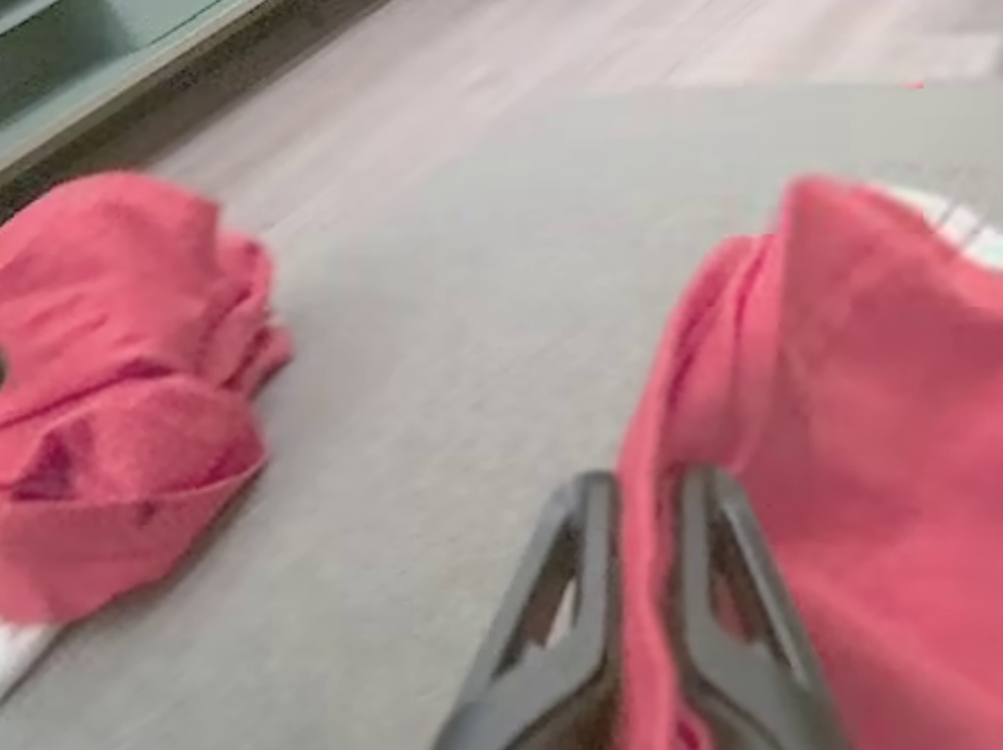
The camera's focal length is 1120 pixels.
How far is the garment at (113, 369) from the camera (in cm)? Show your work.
Physical span ≈ 15.4 cm
Endpoints: (43, 624), (165, 184)
Apparent span = √((165 − 43)² + (624 − 184)²) = 457 px
Depth = focal length × physical span ÷ apparent span = 1120 × 15.4 ÷ 457 = 37.7 cm
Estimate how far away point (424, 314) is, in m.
0.422
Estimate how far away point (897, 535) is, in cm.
15.3
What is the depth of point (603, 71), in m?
1.620
